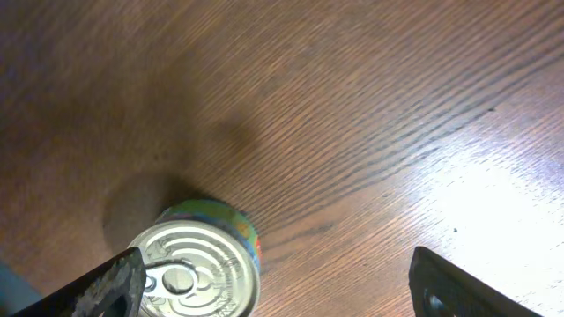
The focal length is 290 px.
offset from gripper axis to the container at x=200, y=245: Left: 41 millimetres / down: 32 millimetres.
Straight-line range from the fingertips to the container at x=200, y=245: 69 millimetres.
